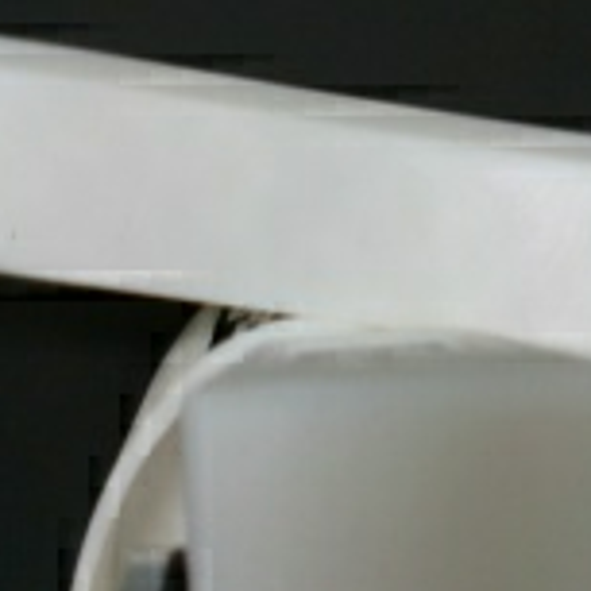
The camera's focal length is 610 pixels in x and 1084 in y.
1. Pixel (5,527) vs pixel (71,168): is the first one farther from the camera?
Yep.
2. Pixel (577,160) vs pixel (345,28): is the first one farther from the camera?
Nope.
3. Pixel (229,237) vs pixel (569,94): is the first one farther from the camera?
Nope.
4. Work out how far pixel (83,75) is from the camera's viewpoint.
Approx. 10.7 cm.
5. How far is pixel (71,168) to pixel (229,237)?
Approx. 2.8 cm.
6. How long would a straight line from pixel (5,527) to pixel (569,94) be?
Approx. 14.3 cm.
